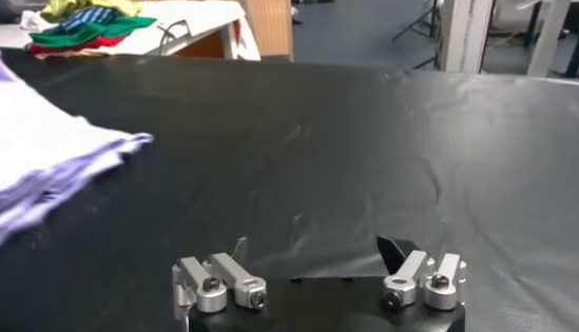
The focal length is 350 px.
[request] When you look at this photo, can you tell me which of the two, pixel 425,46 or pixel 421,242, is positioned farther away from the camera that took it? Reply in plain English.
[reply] Of pixel 425,46 and pixel 421,242, the one sitting further away is pixel 425,46.
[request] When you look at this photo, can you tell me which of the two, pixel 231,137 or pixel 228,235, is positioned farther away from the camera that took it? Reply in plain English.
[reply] Of pixel 231,137 and pixel 228,235, the one sitting further away is pixel 231,137.
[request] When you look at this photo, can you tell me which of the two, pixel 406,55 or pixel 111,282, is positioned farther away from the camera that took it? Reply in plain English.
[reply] Of pixel 406,55 and pixel 111,282, the one sitting further away is pixel 406,55.
